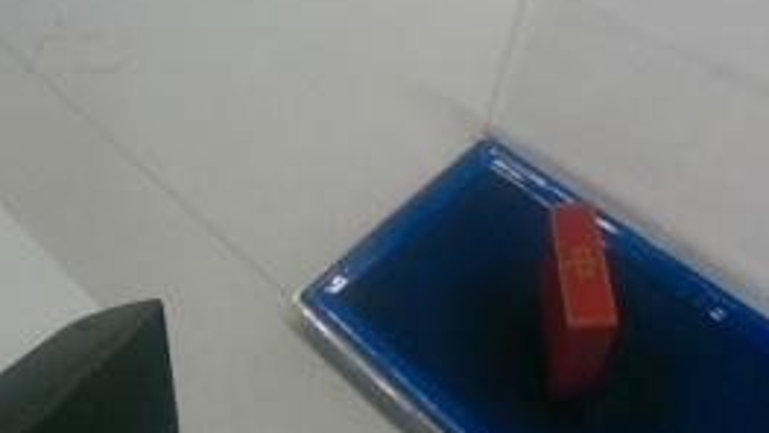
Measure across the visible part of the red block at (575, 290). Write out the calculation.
True size ≈ 4.9 cm
Edge pixels: (565, 202), (587, 394)
Size in the image = √((587 − 565)² + (394 − 202)²) = 193 px
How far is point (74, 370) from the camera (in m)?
0.069
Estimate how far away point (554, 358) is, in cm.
15.4
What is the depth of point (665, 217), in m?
0.211
